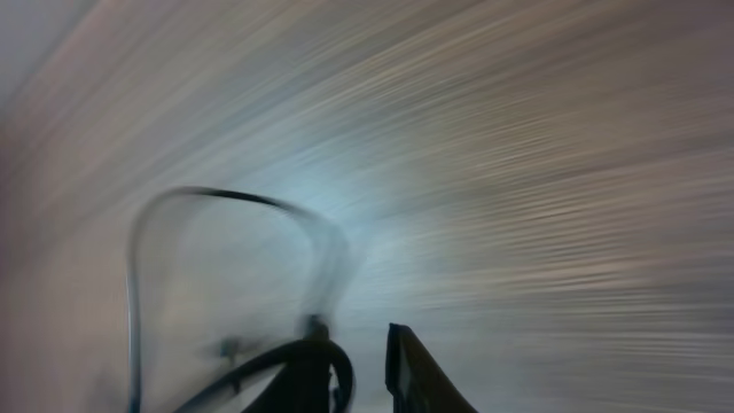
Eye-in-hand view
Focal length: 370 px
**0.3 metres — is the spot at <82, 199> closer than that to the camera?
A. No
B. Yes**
A. No

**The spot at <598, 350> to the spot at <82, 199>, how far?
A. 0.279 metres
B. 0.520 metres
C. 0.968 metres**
B. 0.520 metres

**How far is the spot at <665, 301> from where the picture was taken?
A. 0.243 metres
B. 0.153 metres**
B. 0.153 metres

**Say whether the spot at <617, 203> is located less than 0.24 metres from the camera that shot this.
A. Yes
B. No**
A. Yes

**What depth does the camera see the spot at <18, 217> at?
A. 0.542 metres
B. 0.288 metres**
A. 0.542 metres

